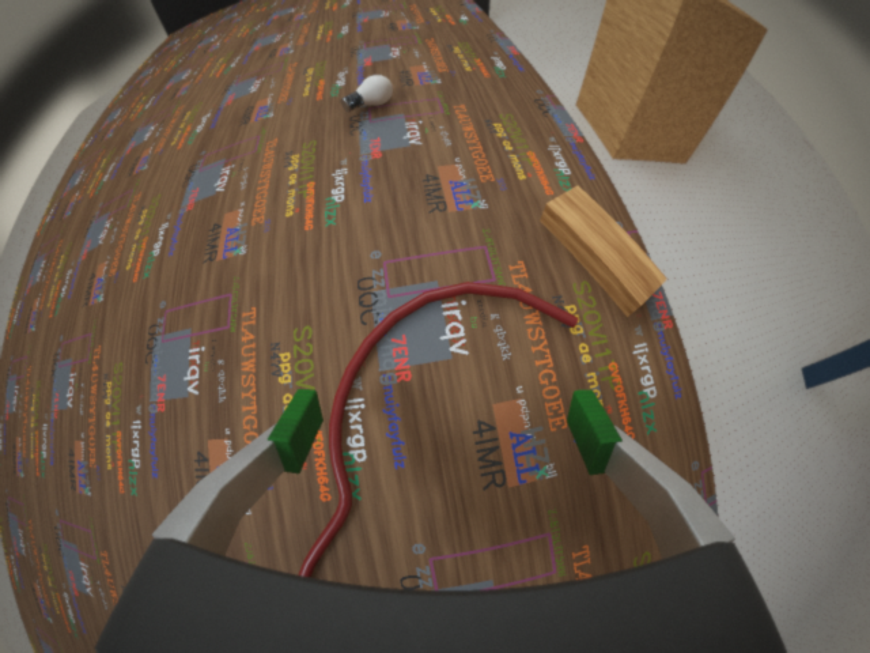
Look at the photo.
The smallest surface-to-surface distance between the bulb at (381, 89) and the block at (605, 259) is 0.157 meters.
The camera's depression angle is 70°.
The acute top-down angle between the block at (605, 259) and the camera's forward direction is 32°.
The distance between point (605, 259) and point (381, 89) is 0.205 meters.
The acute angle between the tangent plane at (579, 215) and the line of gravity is 90°.
